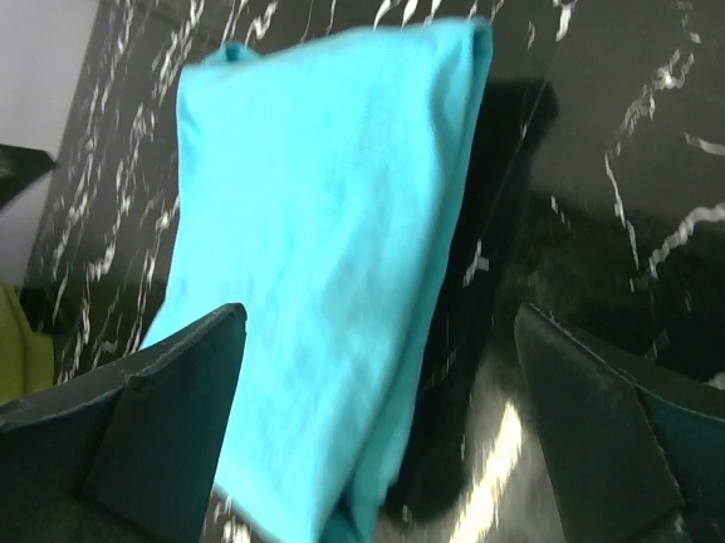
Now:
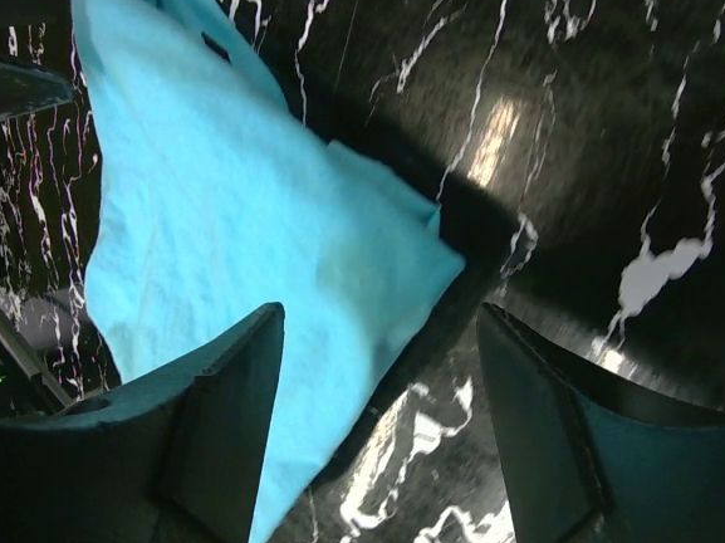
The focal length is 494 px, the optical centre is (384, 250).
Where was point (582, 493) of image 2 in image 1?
on the gripper
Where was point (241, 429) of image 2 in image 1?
on the gripper
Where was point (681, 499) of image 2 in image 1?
on the gripper
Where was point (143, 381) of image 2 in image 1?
on the gripper
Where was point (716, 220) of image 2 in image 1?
out of view
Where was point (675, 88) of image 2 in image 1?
out of view
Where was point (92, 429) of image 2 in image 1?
on the gripper
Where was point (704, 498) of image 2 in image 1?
on the gripper
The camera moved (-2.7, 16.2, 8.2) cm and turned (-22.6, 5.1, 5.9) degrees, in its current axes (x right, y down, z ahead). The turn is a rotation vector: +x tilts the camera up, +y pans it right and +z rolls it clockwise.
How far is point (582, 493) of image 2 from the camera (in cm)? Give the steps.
Match in image 1: it moves with the camera, so can't triangulate
Depth by eye ≈ 7.2 cm
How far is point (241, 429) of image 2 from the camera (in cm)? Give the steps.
Match in image 1: it moves with the camera, so can't triangulate
Depth by eye ≈ 10.6 cm
